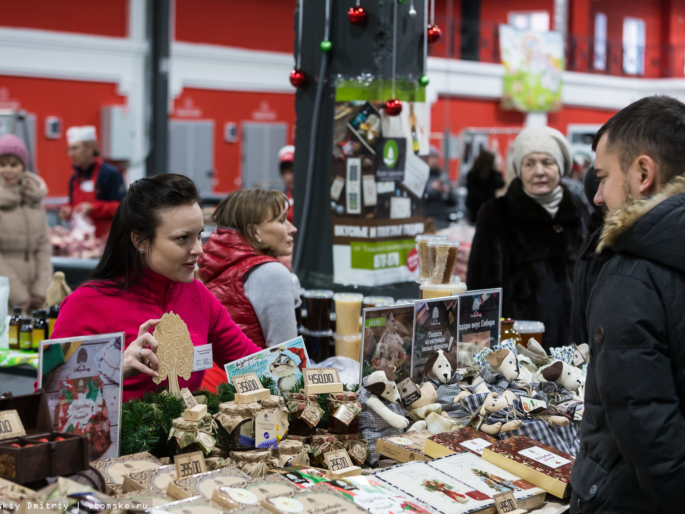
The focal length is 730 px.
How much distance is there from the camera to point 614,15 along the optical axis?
60.0ft

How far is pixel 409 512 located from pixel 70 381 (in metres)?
0.71

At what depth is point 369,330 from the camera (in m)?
1.91

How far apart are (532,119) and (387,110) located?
13660mm

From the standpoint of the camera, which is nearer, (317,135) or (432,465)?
(432,465)

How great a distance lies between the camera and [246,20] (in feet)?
41.5

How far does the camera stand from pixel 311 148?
3.61 metres

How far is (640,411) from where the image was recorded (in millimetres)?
1233

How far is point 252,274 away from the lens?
263 cm

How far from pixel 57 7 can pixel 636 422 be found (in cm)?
1093

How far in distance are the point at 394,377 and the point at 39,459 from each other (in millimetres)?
958

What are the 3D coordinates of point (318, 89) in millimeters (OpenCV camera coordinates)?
(-116, -811, 3552)

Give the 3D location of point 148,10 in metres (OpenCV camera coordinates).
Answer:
(-2.91, -3.69, 10.99)

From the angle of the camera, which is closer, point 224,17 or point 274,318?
point 274,318

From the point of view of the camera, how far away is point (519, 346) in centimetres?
245

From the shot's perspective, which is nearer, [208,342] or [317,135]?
[208,342]

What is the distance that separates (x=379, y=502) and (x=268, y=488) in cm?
22

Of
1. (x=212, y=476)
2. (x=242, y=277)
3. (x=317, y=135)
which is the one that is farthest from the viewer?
(x=317, y=135)

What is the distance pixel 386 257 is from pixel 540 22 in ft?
51.1

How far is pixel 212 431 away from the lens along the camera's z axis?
161 centimetres

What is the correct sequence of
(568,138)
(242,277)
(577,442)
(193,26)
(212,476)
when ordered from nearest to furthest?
1. (212,476)
2. (577,442)
3. (242,277)
4. (193,26)
5. (568,138)

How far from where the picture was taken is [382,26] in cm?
344

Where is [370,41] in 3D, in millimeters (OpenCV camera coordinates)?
(133, -1011, 3446)
